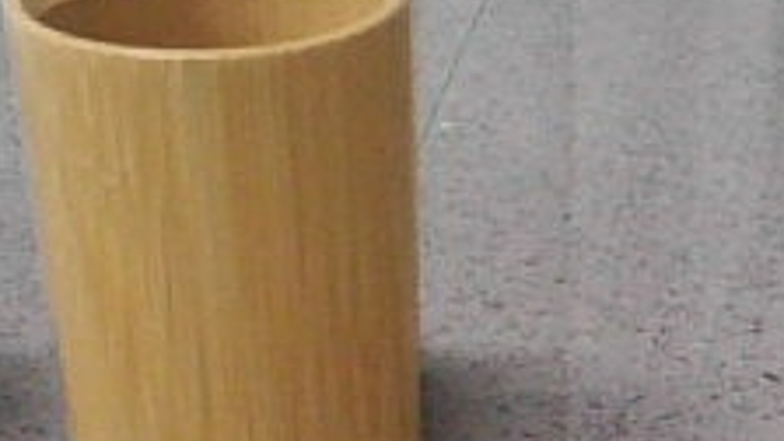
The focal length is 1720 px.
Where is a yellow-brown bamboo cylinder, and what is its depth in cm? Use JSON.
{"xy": [218, 96], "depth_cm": 32.2}
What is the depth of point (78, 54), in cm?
32.2
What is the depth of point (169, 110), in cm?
32.2
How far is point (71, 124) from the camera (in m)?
0.331
